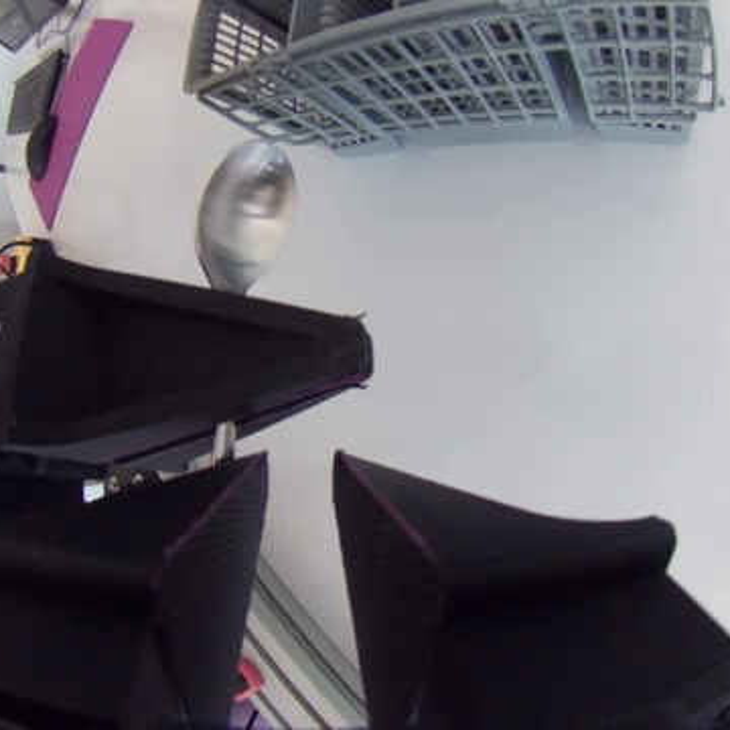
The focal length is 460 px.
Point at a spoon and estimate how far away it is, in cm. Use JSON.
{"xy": [250, 195], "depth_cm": 10.4}
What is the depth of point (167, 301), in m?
0.098
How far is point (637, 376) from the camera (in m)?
0.167
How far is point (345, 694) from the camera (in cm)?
23.9
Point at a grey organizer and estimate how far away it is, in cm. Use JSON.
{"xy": [361, 78], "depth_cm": 15.8}
